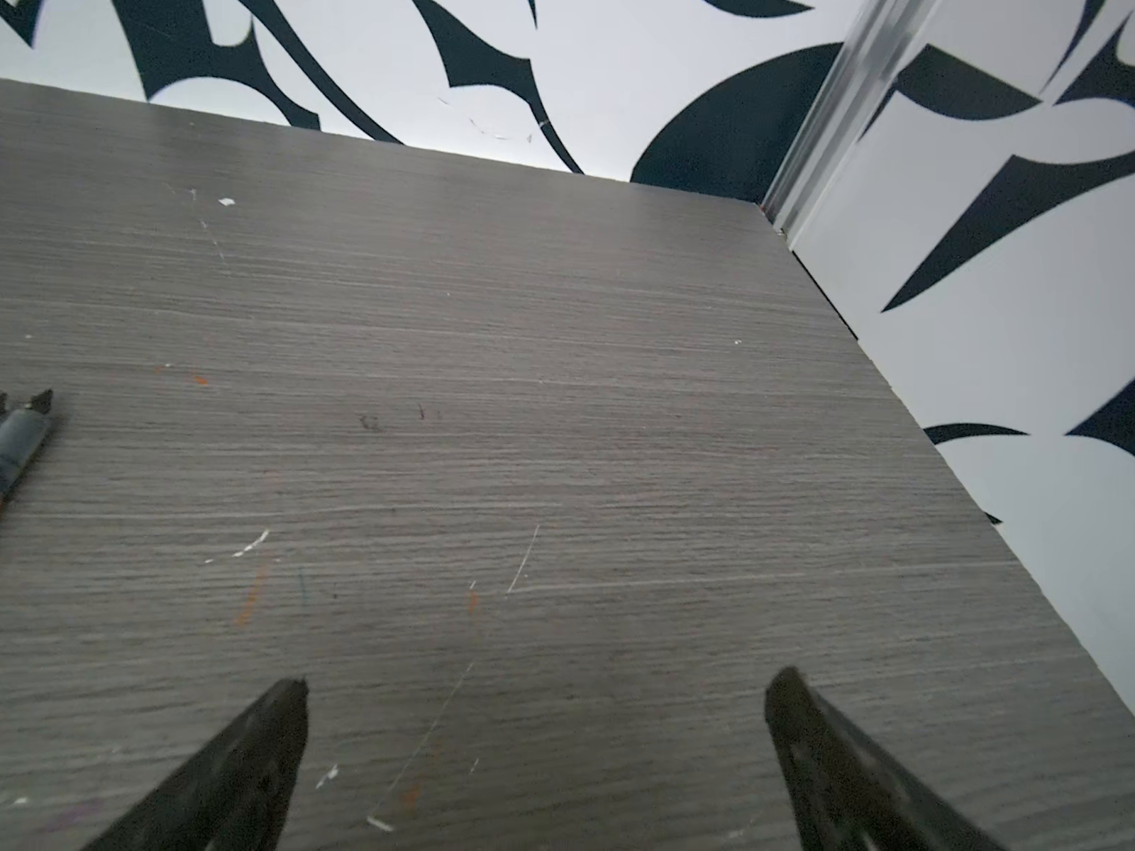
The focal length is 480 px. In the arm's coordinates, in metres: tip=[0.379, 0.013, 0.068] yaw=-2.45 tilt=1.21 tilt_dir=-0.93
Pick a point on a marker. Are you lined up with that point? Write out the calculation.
Marker: pixel (27, 423)
Going straight down, the gripper lands at: (509, 763)
Error right in the picture ≈ -0.172 m
Error up in the picture ≈ 0.087 m
Picture right, in the arm's axes = (cos(yaw), sin(yaw)) = (cos(-2.45), sin(-2.45)) = (-0.770, -0.638)
Picture up, in the arm's axes = (-sin(yaw), cos(yaw)) = (0.638, -0.770)
Move = error right * picture right + error up * picture up = -0.172 * (-0.770, -0.638) + 0.087 * (0.638, -0.770) = (0.188, 0.043) m
Goal = tip + move = (0.379, 0.013) + (0.188, 0.043) = (0.567, 0.056) m
Length of the move = sqrt(0.188^2 + 0.043^2) = 0.193 m
Lined up (within 0.02 m)? 0.193 >= 0.02, so no
